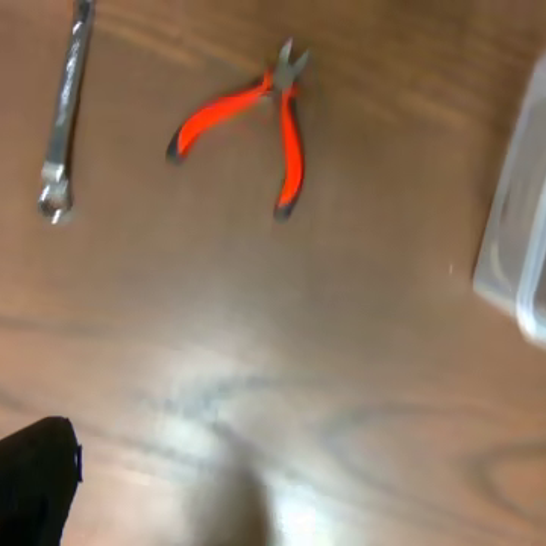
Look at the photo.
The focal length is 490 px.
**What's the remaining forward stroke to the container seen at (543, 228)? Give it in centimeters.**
Roughly 15 cm.

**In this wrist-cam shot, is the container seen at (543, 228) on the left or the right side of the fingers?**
Right.

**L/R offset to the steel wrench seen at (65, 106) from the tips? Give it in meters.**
Left 0.16 m.

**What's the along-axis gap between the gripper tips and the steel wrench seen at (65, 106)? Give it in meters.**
Roughly 0.25 m.

